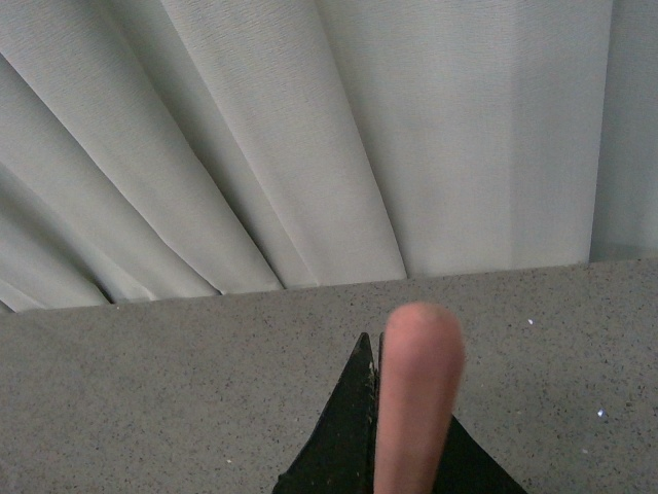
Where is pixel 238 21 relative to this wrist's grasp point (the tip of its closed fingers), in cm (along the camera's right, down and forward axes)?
(-6.2, -15.9, 14.0)

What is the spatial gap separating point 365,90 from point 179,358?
1.121 ft

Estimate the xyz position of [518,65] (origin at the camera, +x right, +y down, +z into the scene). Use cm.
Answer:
(11.2, -11.0, 23.9)

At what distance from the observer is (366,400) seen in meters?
0.074

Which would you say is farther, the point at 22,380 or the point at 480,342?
the point at 22,380

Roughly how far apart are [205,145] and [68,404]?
34.1 cm

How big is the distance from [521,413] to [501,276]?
0.129 meters

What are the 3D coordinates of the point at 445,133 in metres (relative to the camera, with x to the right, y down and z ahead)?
(0.085, -0.087, 0.300)

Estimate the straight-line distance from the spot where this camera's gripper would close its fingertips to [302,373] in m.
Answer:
0.304

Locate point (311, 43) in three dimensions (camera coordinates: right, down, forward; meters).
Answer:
(-0.012, -0.132, 0.258)

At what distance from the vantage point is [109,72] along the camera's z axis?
0.291 m

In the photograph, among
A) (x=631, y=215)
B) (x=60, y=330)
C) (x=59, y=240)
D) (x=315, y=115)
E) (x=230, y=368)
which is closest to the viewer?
(x=315, y=115)

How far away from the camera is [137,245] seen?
43.9 centimetres

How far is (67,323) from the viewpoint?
1.854 ft

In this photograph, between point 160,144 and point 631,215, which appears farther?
point 631,215

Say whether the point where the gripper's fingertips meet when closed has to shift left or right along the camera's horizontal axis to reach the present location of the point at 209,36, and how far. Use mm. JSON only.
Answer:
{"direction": "left", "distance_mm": 81}

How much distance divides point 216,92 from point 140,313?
356mm

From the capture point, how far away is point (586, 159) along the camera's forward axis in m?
0.297

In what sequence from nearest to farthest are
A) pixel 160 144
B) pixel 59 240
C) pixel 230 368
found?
pixel 160 144 < pixel 230 368 < pixel 59 240

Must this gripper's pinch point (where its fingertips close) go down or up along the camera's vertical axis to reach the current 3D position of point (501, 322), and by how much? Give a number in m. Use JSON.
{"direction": "down", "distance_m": 0.039}

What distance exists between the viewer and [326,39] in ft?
0.884

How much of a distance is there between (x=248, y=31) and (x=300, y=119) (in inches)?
2.57

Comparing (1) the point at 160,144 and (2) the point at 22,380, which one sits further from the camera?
(2) the point at 22,380

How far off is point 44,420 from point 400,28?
20.99 inches

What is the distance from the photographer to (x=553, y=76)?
24.7 cm

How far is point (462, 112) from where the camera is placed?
0.280m

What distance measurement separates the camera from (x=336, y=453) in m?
0.062
